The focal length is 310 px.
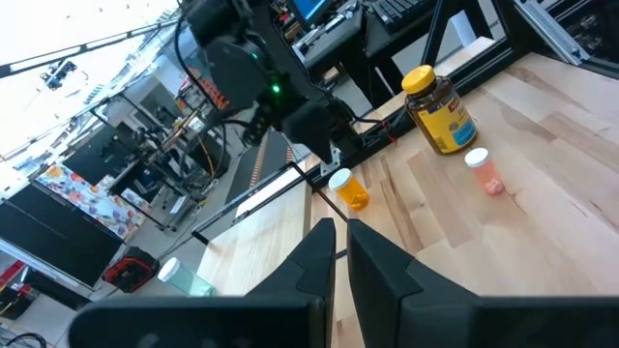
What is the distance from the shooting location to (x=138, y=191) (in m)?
4.147

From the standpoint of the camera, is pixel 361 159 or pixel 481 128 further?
pixel 361 159

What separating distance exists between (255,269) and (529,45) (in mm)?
561

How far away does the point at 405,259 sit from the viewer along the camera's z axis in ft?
0.245

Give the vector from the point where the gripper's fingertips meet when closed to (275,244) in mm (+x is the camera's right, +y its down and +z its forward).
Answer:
(-52, 57, 244)

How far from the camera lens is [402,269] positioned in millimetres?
69

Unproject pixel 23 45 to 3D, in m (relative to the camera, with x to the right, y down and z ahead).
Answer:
(-3.186, -1.447, 3.433)

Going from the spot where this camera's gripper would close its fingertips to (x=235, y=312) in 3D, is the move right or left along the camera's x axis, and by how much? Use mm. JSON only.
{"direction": "left", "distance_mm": 19}

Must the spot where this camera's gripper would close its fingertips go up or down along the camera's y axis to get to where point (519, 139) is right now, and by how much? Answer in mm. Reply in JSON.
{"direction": "up", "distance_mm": 69}

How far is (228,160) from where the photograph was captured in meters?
4.419

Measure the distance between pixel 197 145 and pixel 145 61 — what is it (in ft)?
5.059

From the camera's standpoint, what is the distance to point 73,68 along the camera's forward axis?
4.128m

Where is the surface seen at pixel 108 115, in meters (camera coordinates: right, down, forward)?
(-2.718, -0.821, 4.153)

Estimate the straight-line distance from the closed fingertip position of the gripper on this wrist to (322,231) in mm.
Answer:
18

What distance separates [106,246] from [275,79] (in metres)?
4.547

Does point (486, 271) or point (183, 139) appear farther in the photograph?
point (183, 139)

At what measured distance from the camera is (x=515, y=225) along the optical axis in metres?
0.341

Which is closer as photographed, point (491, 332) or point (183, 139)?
point (491, 332)

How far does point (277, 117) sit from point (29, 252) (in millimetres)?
4373

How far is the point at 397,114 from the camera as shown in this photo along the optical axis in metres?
0.633

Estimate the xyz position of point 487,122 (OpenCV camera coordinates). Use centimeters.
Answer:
(27.2, -8.5, 48.2)

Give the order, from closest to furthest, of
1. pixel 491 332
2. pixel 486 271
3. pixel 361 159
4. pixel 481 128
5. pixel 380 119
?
pixel 491 332 → pixel 486 271 → pixel 481 128 → pixel 361 159 → pixel 380 119

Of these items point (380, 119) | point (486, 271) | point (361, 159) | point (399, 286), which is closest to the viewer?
point (399, 286)

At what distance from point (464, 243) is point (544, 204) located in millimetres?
92

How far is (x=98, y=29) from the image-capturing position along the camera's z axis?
157.53 inches

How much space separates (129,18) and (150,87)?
0.951 metres

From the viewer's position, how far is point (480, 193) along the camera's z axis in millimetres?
400
